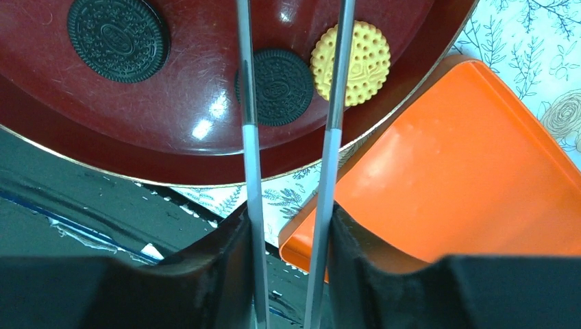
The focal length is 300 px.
the point at (435, 23) camera depth (inches) = 7
camera range to the black cookie at (275, 86) (inches) = 7
the plate at (192, 137) distance from viewpoint (inches) = 8
